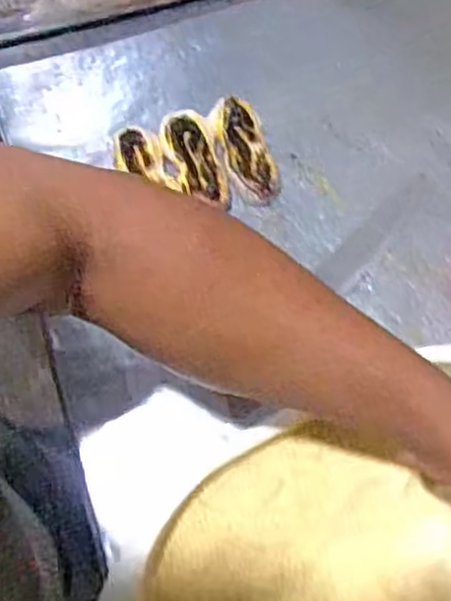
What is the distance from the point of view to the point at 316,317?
0.378m

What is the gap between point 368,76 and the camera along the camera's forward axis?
67.9 centimetres

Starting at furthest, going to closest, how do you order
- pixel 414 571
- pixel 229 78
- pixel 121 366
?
pixel 229 78 > pixel 121 366 > pixel 414 571

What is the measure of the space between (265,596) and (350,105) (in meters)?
0.441

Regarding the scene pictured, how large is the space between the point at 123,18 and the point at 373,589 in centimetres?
57.7

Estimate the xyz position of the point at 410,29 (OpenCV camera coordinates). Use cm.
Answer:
(20.0, -29.3, 69.9)

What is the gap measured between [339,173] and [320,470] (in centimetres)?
27.4

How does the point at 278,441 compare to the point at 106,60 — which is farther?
the point at 106,60

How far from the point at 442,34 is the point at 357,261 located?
0.289 metres

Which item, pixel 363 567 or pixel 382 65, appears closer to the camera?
pixel 363 567

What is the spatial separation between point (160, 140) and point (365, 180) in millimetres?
198

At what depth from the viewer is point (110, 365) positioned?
577 mm

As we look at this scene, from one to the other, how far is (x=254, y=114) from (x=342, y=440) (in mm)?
298

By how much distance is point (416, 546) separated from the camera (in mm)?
502

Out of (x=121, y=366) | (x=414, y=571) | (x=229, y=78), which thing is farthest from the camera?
(x=229, y=78)

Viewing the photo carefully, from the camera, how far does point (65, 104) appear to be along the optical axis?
68.1 centimetres

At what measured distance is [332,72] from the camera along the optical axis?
26.89 inches

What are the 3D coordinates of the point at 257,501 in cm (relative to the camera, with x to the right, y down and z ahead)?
(2.4, 14.0, 51.4)

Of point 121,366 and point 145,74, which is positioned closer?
point 121,366

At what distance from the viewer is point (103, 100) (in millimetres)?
680

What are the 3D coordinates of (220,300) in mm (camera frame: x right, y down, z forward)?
(-2, -1, 364)

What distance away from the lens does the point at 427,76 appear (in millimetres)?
676

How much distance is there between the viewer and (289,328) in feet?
1.227
